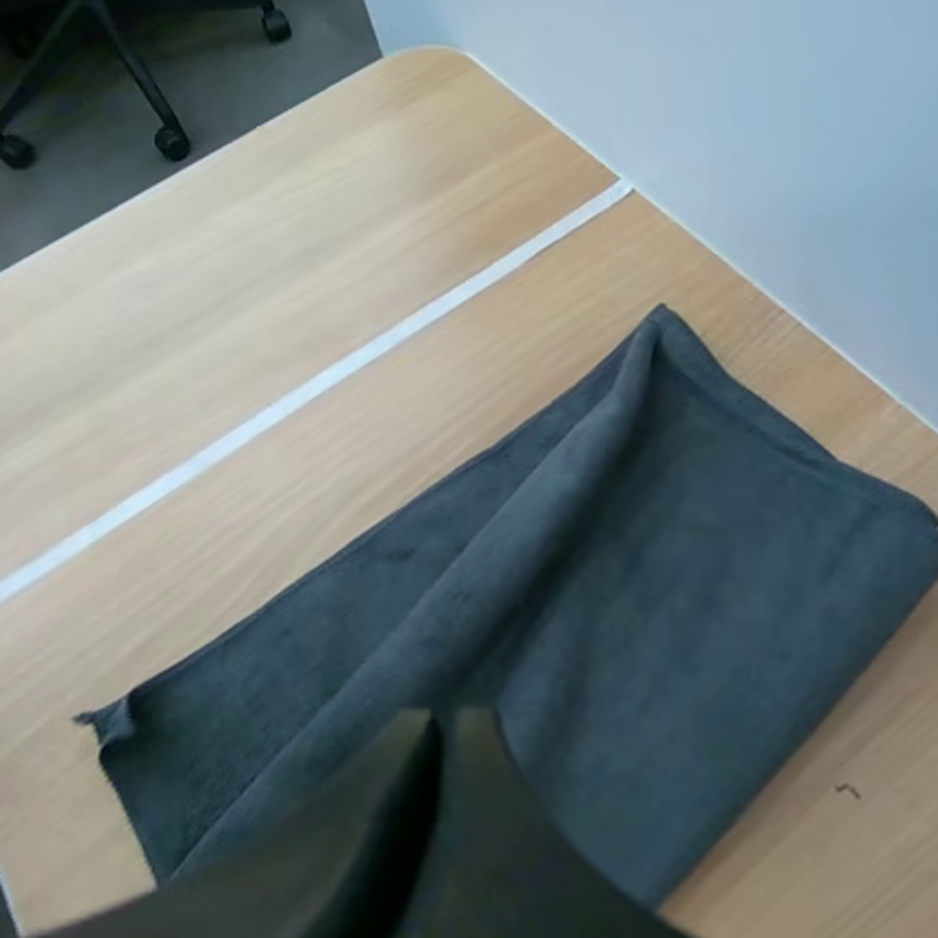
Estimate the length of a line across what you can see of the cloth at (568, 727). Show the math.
Actual size ≈ 20.6 cm
Edge pixels: (410, 506), (678, 881)
Apparent size = √((678 - 410)² + (881 - 506)²) = 461 px
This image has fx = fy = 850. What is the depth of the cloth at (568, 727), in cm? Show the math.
Depth = focal length × actual size / apparent size = 850 × 20.6 / 461 = 38.0 cm
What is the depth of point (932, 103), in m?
0.298
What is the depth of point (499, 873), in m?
0.069
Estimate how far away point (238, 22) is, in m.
1.823
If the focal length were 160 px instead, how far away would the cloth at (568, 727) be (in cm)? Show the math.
Depth = focal length × actual size / apparent size = 160 × 20.6 / 461 = 7.1 cm
